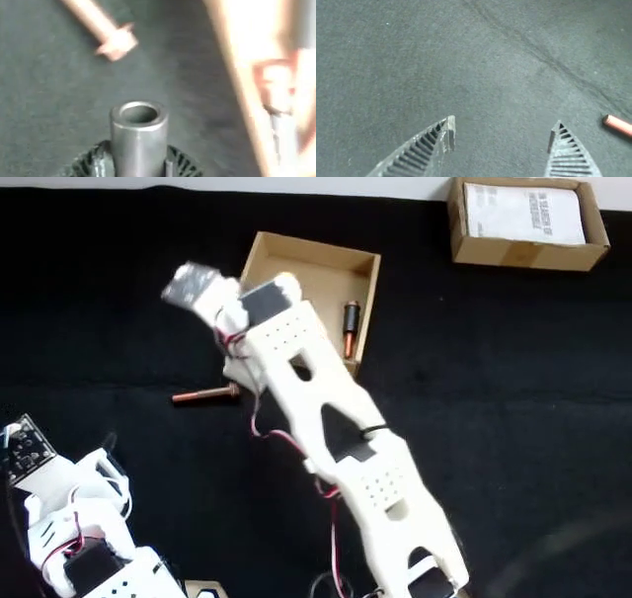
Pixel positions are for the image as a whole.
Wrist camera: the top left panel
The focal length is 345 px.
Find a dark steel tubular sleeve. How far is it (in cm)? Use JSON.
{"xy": [137, 151], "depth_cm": 11.8}
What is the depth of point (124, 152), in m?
0.120
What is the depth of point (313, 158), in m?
0.188
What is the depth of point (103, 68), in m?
0.178
